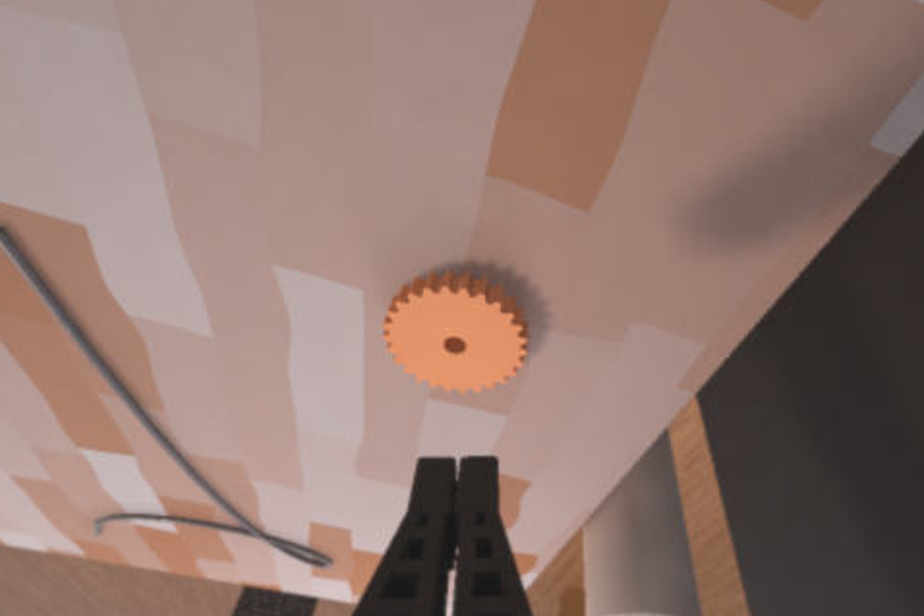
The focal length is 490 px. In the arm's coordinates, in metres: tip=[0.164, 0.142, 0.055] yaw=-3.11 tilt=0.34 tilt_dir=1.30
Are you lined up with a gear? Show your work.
Gear: at (457, 317)
Spot straight below the gripper: (484, 327)
Gap right in the picture: about -0.009 m
Gap up in the picture: about 0.004 m
Picture right, in the arm's axes = (cos(yaw), sin(yaw)) = (cos(-3.11), sin(-3.11)) = (-1.000, -0.032)
Picture up, in the arm's axes = (-sin(yaw), cos(yaw)) = (0.032, -1.000)
Move = gap right * picture right + gap up * picture up = -0.009 * (-1.000, -0.032) + 0.004 * (0.032, -1.000) = (0.009, -0.004) m
Target = tip + move = (0.164, 0.142) + (0.009, -0.004) = (0.173, 0.138) m
Distance to move = sqrt(0.009^2 + (-0.004)^2) = 0.010 m
Lined up (within 0.02 m)? 0.010 < 0.02, so yes
